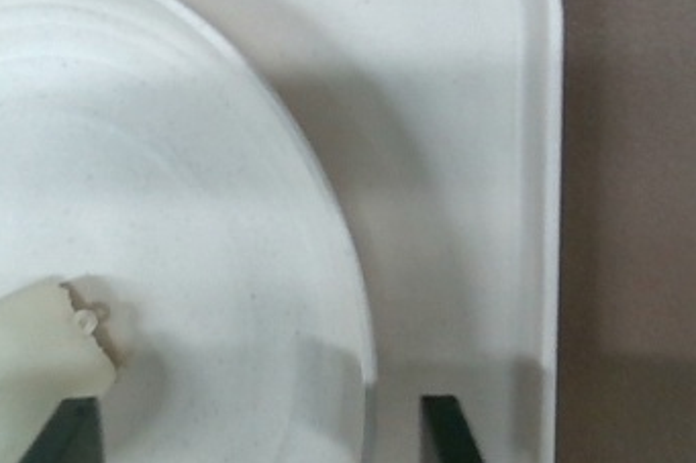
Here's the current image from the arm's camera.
Counting only the direction the gripper points, the plate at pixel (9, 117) is ahead of the jaw tips by 5 cm.
The side offset from the fingertips to the plate works out to 7 cm left.
The up/down move of the end effector in its own frame that lines it up with the plate is 6 cm up.
